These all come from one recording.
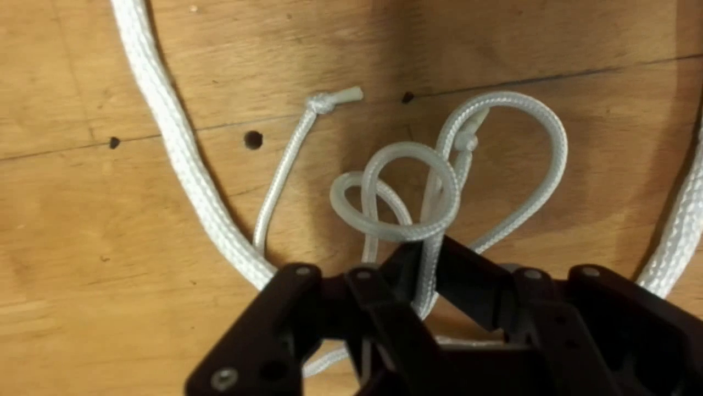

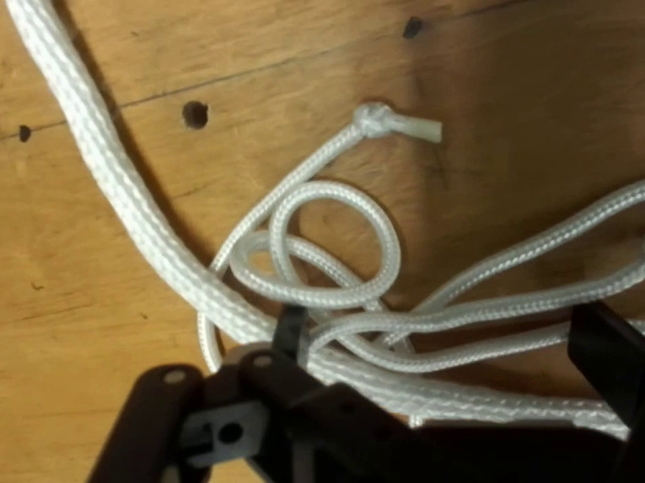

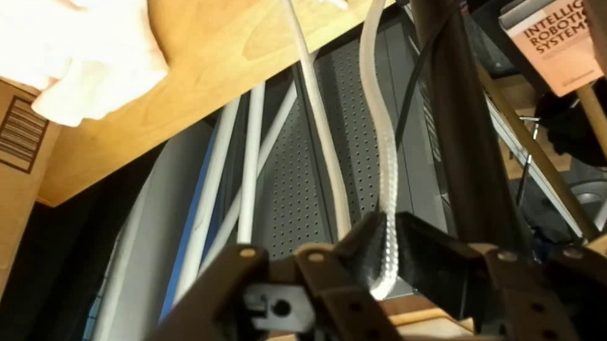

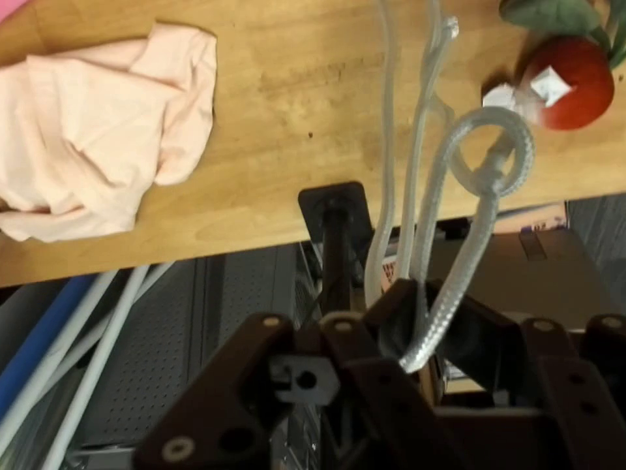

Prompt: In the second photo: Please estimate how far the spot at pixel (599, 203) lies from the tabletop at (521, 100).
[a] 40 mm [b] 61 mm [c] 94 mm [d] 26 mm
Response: a

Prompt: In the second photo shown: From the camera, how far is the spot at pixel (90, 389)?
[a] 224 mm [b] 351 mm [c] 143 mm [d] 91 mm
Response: a

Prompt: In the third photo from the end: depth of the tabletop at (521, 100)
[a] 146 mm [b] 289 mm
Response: a

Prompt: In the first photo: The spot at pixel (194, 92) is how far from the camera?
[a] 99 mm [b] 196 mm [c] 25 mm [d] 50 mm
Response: b

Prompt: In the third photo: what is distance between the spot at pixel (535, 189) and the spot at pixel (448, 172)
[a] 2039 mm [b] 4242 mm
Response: a

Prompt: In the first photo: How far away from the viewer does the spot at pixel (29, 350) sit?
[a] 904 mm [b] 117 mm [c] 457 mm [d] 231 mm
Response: d

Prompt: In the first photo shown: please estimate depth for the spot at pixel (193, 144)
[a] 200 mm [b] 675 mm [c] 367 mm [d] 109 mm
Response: a

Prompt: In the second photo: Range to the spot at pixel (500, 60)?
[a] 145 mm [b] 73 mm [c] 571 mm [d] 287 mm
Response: a

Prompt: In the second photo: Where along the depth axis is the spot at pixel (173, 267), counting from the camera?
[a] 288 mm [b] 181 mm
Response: b

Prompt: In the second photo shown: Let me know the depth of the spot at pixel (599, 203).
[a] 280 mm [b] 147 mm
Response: b

